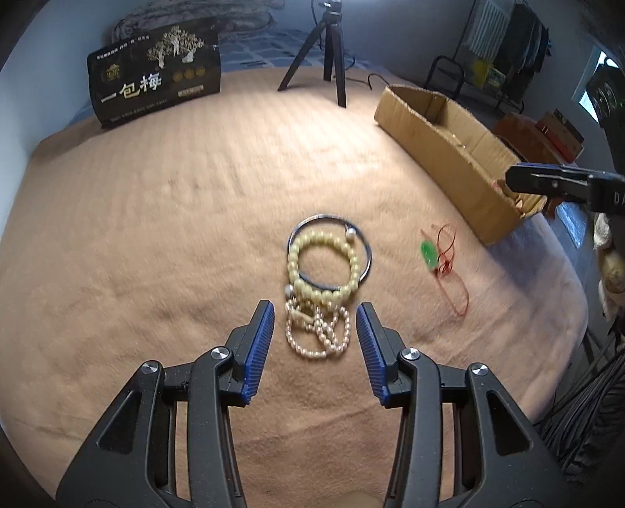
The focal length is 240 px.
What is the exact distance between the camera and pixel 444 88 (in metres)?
1.685

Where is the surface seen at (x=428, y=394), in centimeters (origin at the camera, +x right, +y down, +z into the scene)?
(3.5, 4.5, 5.6)

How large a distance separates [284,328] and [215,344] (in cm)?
5.0

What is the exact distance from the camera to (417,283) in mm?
191

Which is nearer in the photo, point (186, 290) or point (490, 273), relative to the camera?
point (186, 290)

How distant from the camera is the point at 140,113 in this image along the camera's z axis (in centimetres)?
28.2

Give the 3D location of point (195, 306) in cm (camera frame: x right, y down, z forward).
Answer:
(-8.6, 4.3, 15.6)

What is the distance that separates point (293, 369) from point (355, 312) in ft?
0.203

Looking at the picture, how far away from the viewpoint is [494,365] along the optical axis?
156 mm

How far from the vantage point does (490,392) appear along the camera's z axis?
0.170 feet

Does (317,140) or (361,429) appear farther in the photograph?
(317,140)

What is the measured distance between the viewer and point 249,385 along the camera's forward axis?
6.8 cm

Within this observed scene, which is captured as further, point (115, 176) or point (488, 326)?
point (115, 176)

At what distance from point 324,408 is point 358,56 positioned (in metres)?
1.007

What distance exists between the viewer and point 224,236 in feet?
0.624

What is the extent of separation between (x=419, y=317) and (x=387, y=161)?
7.54 inches

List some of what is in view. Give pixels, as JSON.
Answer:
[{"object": "white pearl strand", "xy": [317, 332]}, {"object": "cream bead bracelet", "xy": [324, 266]}, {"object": "thin dark bangle", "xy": [332, 219]}]

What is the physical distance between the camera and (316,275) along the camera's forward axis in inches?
7.22
